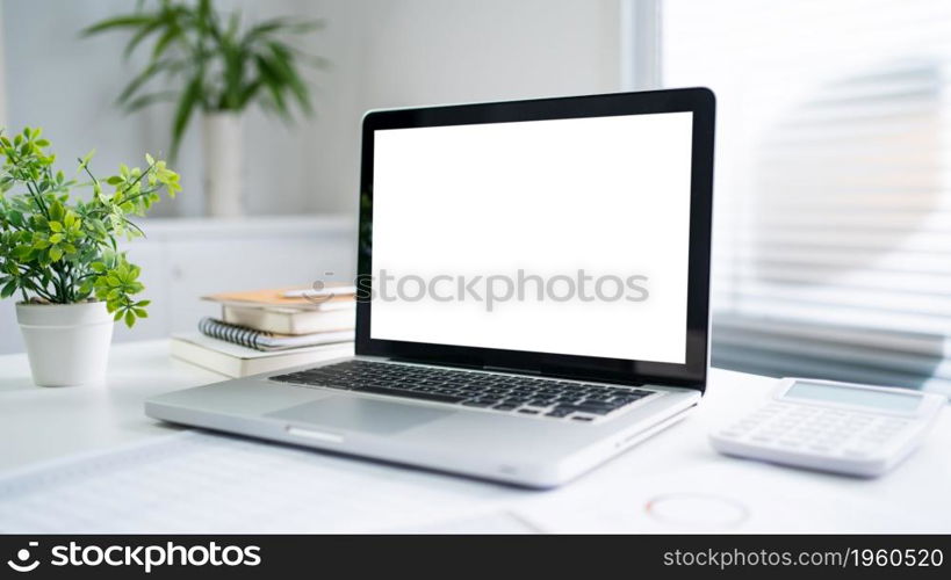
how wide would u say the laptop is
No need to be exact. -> 31 centimeters wide.
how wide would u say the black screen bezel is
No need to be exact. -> 26 centimeters wide.
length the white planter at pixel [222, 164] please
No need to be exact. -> I'd put the white planter at pixel [222, 164] at 18 centimeters.
